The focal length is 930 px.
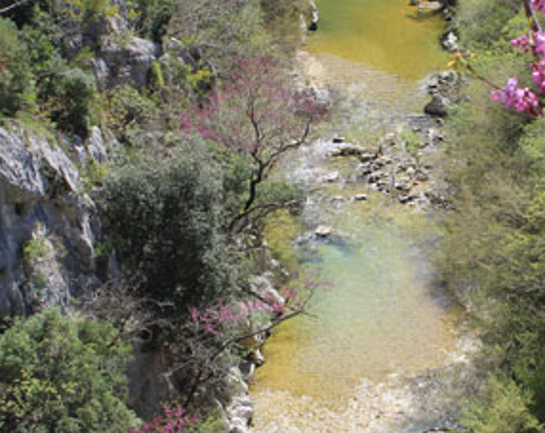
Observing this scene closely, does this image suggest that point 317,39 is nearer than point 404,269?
No

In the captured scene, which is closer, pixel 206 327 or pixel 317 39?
pixel 206 327

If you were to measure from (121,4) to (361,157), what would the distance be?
8.50 meters

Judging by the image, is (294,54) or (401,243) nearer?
(401,243)

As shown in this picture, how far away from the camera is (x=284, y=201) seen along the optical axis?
20899mm

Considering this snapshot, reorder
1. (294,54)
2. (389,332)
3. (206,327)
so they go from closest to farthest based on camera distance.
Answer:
(206,327) < (389,332) < (294,54)

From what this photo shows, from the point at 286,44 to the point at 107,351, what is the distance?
17939 mm

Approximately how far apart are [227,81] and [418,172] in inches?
228

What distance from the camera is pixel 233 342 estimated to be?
750 inches

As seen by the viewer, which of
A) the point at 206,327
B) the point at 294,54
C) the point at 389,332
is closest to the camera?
the point at 206,327

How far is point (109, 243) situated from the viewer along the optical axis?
17.6 meters

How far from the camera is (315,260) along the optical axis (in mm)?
23131

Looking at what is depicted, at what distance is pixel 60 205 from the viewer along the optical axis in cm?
1656

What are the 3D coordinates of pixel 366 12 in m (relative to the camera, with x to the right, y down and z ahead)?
(3.62, -7.85, 35.38)

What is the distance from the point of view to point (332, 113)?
2863 cm

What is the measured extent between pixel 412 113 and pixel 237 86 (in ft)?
21.2

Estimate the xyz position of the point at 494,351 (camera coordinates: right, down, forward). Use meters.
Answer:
(4.32, 2.63, 17.97)

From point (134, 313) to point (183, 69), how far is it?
8005 mm

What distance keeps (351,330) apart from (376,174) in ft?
20.4

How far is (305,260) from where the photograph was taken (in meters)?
23.2

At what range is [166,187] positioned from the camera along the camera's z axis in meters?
17.4

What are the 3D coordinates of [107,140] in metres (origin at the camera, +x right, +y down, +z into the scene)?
(-3.27, -1.55, 19.17)

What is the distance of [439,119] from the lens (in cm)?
2787
